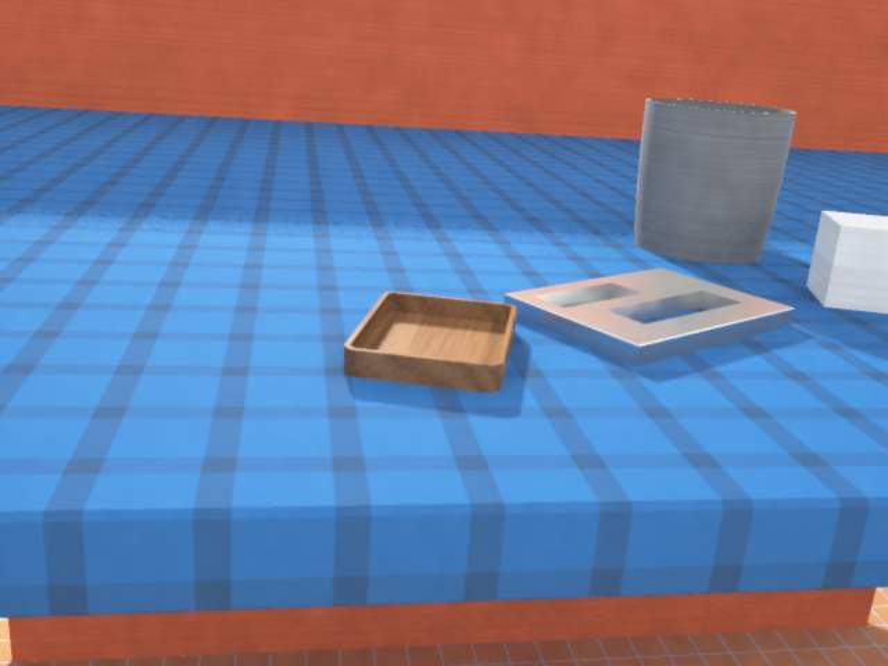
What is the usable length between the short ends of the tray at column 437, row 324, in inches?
3
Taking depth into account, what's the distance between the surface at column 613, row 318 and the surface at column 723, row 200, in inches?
7
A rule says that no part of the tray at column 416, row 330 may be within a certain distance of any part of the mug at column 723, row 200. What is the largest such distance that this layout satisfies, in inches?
7
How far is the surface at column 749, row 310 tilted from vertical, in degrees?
89
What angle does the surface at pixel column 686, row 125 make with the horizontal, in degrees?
90
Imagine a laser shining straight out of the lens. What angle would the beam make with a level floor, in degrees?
19
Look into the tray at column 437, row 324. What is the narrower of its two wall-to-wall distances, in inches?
2
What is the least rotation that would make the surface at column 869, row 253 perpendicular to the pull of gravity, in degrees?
90
